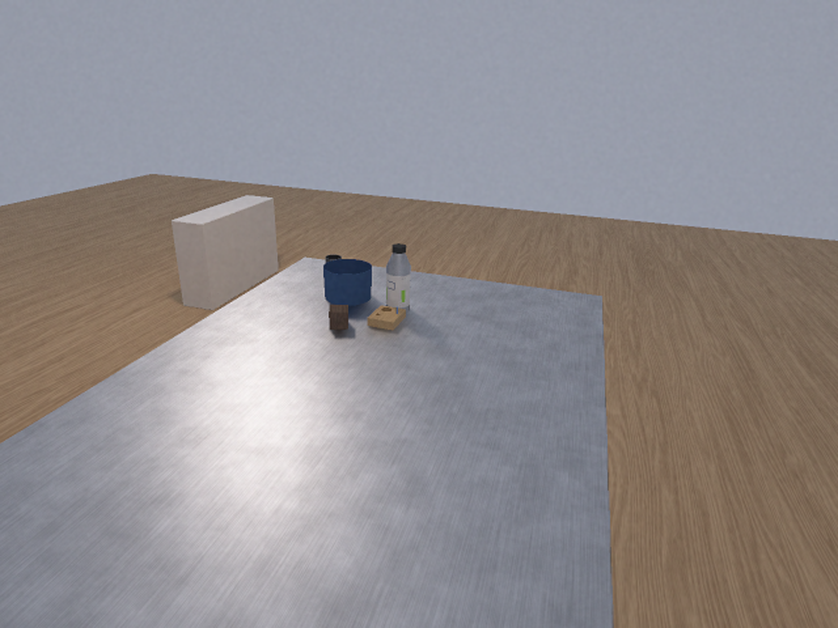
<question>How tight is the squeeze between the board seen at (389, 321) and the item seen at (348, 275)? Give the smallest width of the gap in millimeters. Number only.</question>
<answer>64</answer>
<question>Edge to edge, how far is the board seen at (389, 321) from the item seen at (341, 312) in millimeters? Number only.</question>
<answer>38</answer>
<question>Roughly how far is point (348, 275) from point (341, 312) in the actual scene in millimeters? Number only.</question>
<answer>127</answer>
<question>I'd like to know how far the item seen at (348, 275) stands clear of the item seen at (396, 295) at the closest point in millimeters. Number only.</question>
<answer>53</answer>
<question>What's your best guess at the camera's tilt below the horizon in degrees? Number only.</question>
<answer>24</answer>
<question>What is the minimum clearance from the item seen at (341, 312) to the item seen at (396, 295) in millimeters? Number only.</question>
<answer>98</answer>
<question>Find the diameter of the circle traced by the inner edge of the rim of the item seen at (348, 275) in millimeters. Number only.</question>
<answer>108</answer>
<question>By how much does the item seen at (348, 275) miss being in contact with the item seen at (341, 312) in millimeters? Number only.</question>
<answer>85</answer>
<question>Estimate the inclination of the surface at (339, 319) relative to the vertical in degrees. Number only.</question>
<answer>1</answer>
